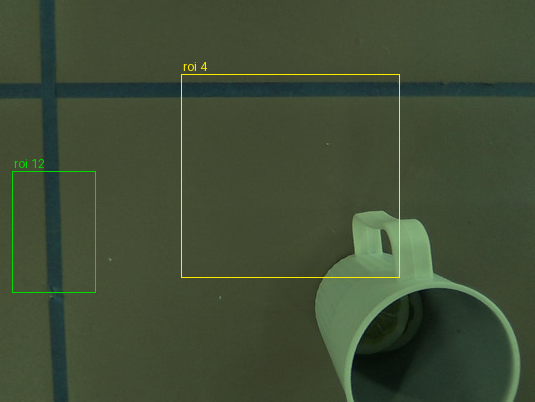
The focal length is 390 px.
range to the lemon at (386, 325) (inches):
10
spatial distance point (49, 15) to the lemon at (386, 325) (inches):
12
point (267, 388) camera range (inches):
11
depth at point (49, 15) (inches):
10
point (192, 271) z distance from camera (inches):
10
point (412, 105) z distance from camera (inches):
10
